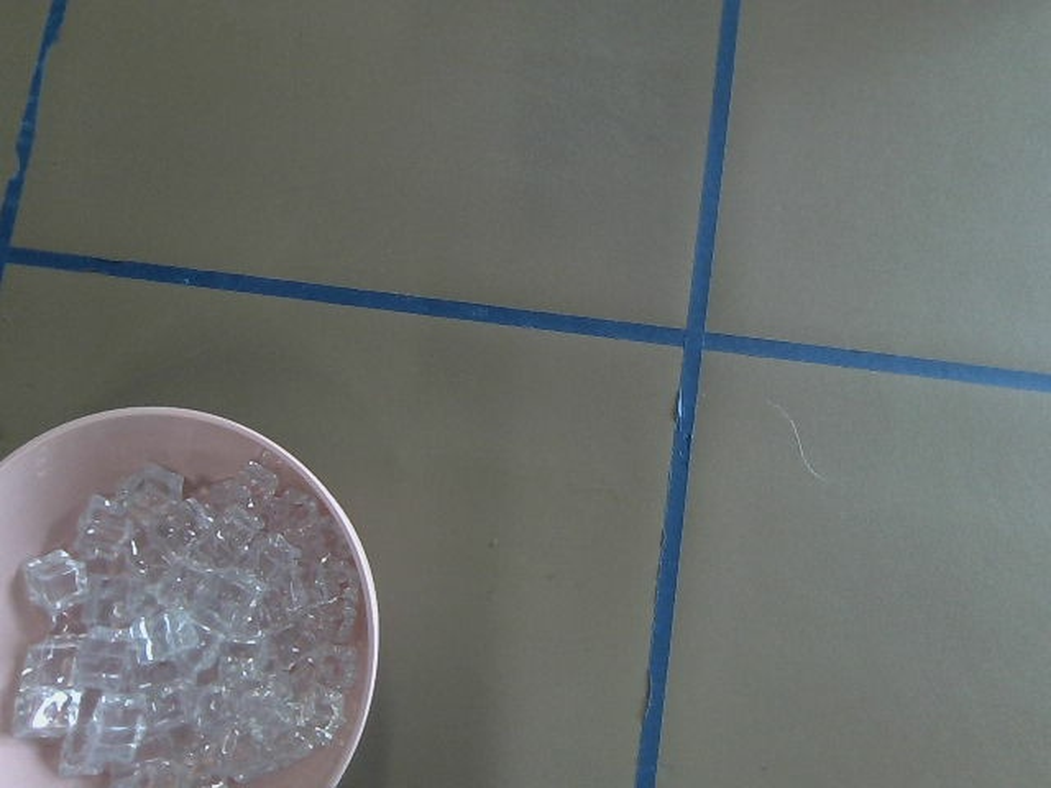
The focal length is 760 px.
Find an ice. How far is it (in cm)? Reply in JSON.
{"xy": [56, 578], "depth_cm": 37.2}
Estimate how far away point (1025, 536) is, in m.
0.407
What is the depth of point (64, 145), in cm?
44.8
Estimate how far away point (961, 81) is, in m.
0.440
